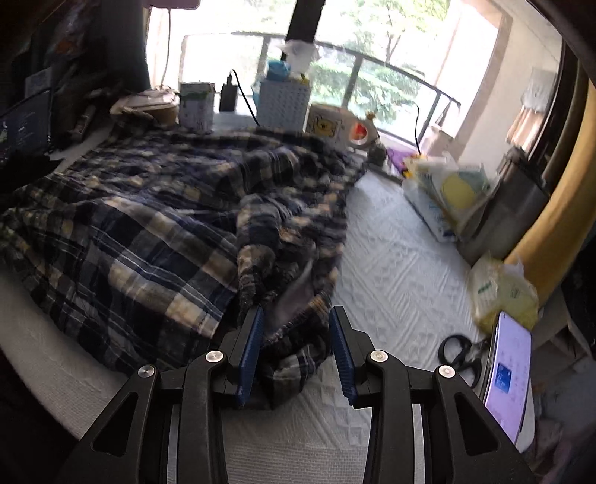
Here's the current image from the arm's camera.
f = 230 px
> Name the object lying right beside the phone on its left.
Black-handled scissors
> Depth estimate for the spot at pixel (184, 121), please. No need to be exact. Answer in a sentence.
I'd estimate 36 cm.
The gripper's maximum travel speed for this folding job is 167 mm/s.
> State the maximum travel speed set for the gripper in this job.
The maximum travel speed is set to 167 mm/s.
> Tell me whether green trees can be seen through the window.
Yes, they can.
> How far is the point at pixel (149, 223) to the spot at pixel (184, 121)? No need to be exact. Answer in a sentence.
I'd say 36 cm.
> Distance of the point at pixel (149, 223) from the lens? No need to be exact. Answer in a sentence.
The camera is 12 cm from the point at pixel (149, 223).
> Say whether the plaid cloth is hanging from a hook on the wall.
No, it isn't.
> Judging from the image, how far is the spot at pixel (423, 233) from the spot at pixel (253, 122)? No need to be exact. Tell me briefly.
40 cm
